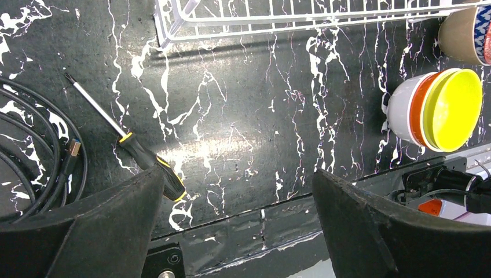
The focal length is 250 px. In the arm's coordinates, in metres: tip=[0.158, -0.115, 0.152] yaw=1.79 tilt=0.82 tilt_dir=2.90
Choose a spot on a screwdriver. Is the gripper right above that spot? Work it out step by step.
Screwdriver: at (145, 157)
Spot straight below the gripper: (183, 138)
Error right in the image ≈ -0.042 m
Error up in the image ≈ -0.014 m
Image right, in the arm's axes = (cos(yaw), sin(yaw)) = (cos(1.79), sin(1.79)) = (-0.217, 0.976)
Image up, in the arm's axes = (-sin(yaw), cos(yaw)) = (-0.976, -0.217)
Move = error right * image right + error up * image up = -0.042 * (-0.217, 0.976) + (-0.014) * (-0.976, -0.217) = (0.023, -0.038) m
New position = tip + move = (0.158, -0.115) + (0.023, -0.038) = (0.181, -0.153) m
Distance to move = sqrt(0.023^2 + (-0.038)^2) = 0.044 m
Lined up (within 0.02 m)? 0.044 >= 0.02, so no
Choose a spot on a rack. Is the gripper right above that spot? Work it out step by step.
Rack: at (200, 22)
Spot straight below the gripper: (183, 138)
Error right in the image ≈ -0.010 m (as if seen from straight overhead; perspective puts the point's pixel right of the landing spot)
Error up in the image ≈ 0.091 m
Image right, in the arm's axes = (cos(yaw), sin(yaw)) = (cos(1.79), sin(1.79)) = (-0.217, 0.976)
Image up, in the arm's axes = (-sin(yaw), cos(yaw)) = (-0.976, -0.217)
Move = error right * image right + error up * image up = -0.010 * (-0.217, 0.976) + 0.091 * (-0.976, -0.217) = (-0.087, -0.030) m
New position = tip + move = (0.158, -0.115) + (-0.087, -0.030) = (0.071, -0.145) m
Distance to move = sqrt((-0.087)^2 + (-0.030)^2) = 0.092 m
Lined up (within 0.02 m)? 0.092 >= 0.02, so no
